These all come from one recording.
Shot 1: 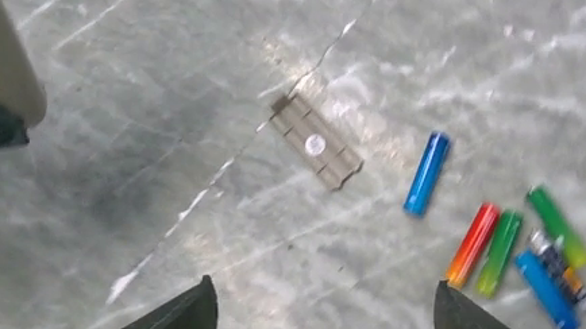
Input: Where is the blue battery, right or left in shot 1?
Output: right
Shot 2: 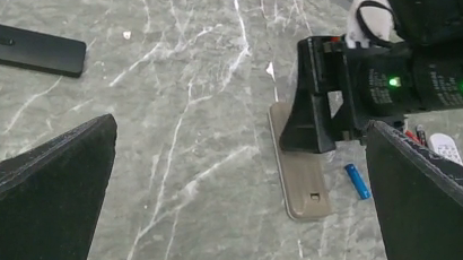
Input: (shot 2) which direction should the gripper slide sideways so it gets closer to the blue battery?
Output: right
